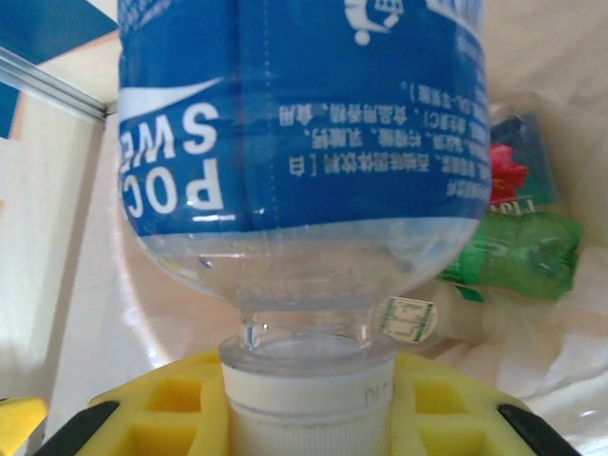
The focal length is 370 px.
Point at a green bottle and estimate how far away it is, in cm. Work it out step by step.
Pixel: (524, 256)
Edge pixels: (505, 288), (519, 216)
Span in the image = sqrt((519 - 505)^2 + (288 - 216)^2) = 73 px
Actual span ≈ 5.3 cm
Distance = focal length * actual span / span in the image = 370 * 5.3 / 73 = 26.9 cm
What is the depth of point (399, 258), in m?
0.07
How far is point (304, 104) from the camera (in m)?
0.06
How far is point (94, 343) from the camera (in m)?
0.64
